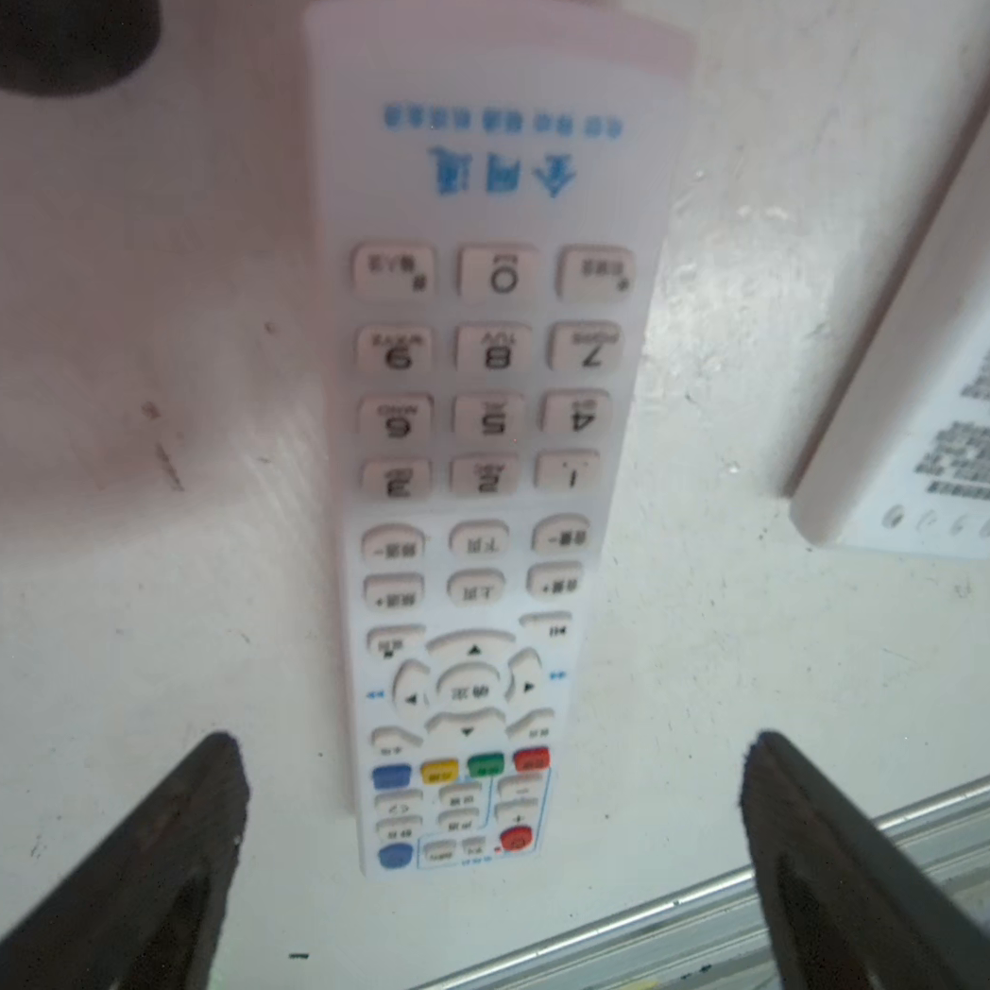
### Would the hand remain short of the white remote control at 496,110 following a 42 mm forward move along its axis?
no

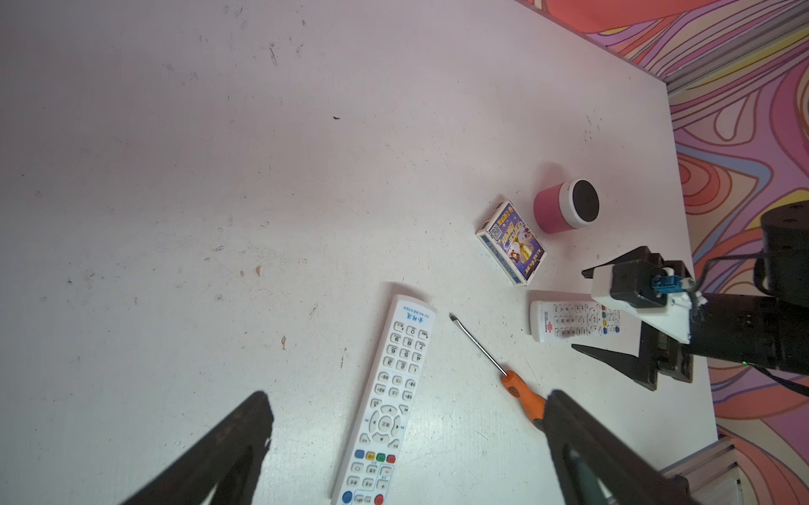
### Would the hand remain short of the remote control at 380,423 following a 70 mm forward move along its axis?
yes

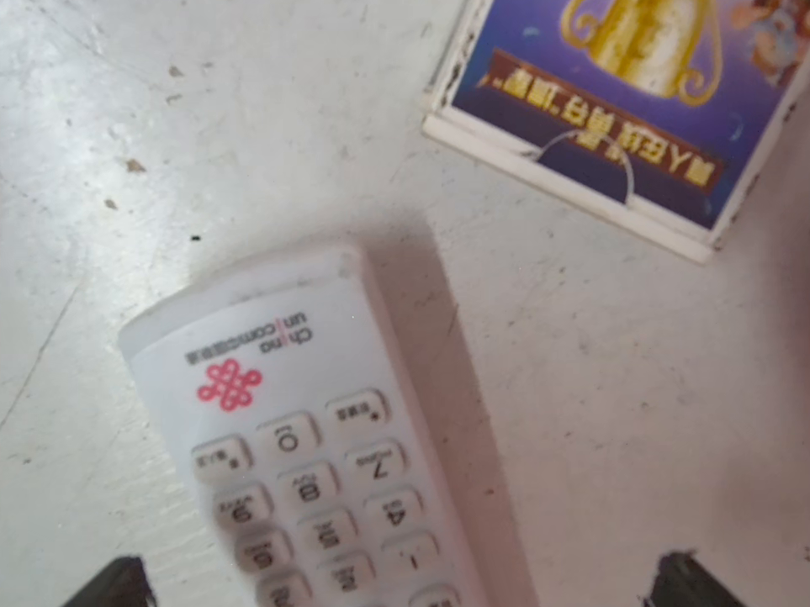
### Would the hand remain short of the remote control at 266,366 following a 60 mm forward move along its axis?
no

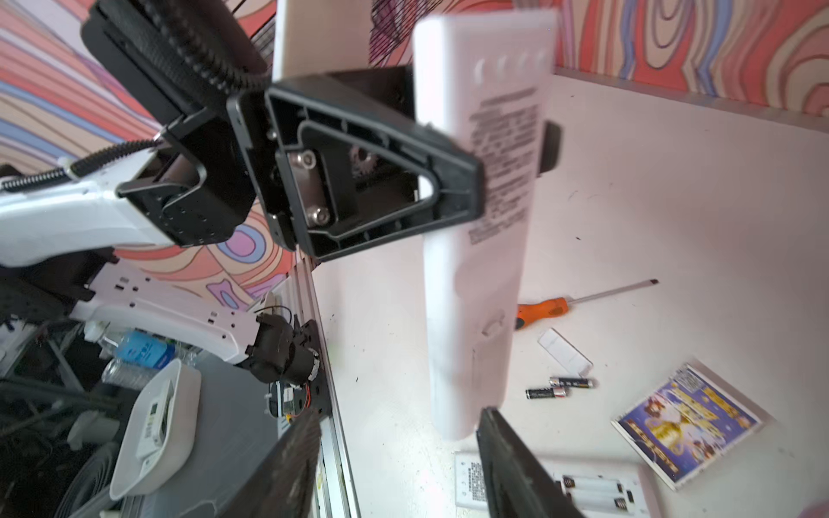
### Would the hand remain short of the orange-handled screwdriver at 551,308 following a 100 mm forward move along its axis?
yes

